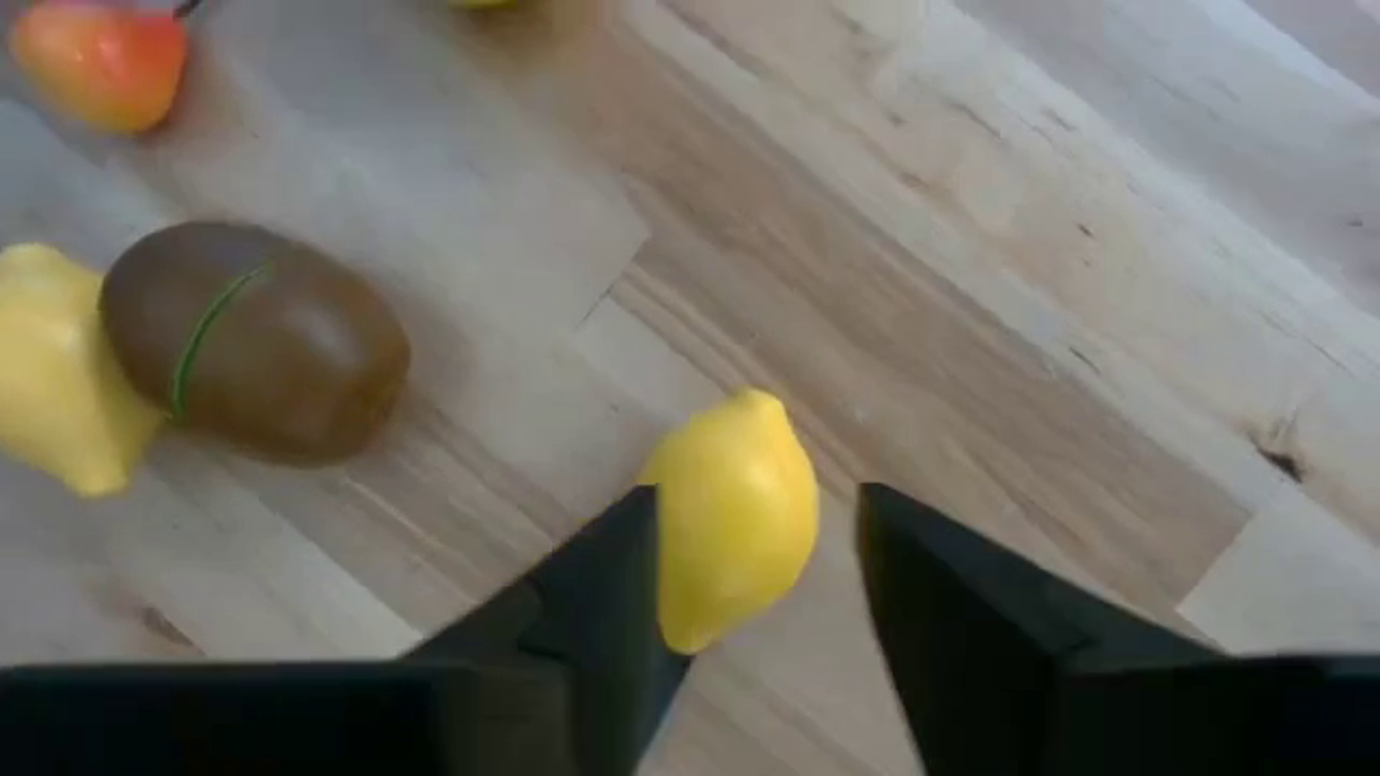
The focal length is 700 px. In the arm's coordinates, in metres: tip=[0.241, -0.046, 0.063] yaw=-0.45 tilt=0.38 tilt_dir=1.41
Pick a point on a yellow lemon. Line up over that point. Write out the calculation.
Yellow lemon: at (734, 518)
Where the gripper would land: (776, 477)
Gap right in the image ≈ -0.010 m
Gap up in the image ≈ -0.008 m
Image right, in the arm's axes = (cos(yaw), sin(yaw)) = (cos(-0.45), sin(-0.45)) = (0.900, -0.435)
Image up, in the arm's axes = (-sin(yaw), cos(yaw)) = (0.435, 0.900)
Move = gap right × image right + gap up × image up = -0.010 × (0.900, -0.435) + (-0.008) × (0.435, 0.900) = (-0.012, -0.003) m
New position = tip + move = (0.241, -0.046) + (-0.012, -0.003) = (0.229, -0.049) m
Length of the move = √((-0.012)² + (-0.003)²) = 0.012 m
Lined up before moving (within 0.02 m)? 0.012 < 0.02, so yes
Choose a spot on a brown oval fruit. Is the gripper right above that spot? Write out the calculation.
Brown oval fruit: at (255, 341)
Where the gripper would land: (776, 477)
Gap right in the image ≈ -0.112 m
Gap up in the image ≈ 0.029 m
Image right, in the arm's axes = (cos(yaw), sin(yaw)) = (cos(-0.45), sin(-0.45)) = (0.900, -0.435)
Image up, in the arm's axes = (-sin(yaw), cos(yaw)) = (0.435, 0.900)
Move = gap right × image right + gap up × image up = -0.112 × (0.900, -0.435) + 0.029 × (0.435, 0.900) = (-0.088, 0.075) m
New position = tip + move = (0.241, -0.046) + (-0.088, 0.075) = (0.153, 0.029) m
Length of the move = √((-0.088)² + 0.075²) = 0.116 m
Lined up (within 0.02 m)? 0.116 ≥ 0.02, so no
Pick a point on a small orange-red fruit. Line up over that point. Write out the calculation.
Small orange-red fruit: at (98, 61)
Where the gripper would land: (776, 477)
Gap right in the image ≈ -0.167 m
Gap up in the image ≈ 0.100 m
Image right, in the arm's axes = (cos(yaw), sin(yaw)) = (cos(-0.45), sin(-0.45)) = (0.900, -0.435)
Image up, in the arm's axes = (-sin(yaw), cos(yaw)) = (0.435, 0.900)
Move = gap right × image right + gap up × image up = -0.167 × (0.900, -0.435) + 0.100 × (0.435, 0.900) = (-0.107, 0.163) m
New position = tip + move = (0.241, -0.046) + (-0.107, 0.163) = (0.134, 0.117) m
Length of the move = √((-0.107)² + 0.163²) = 0.195 m
Lined up before moving (within 0.02 m)? 0.195 ≥ 0.02, so no
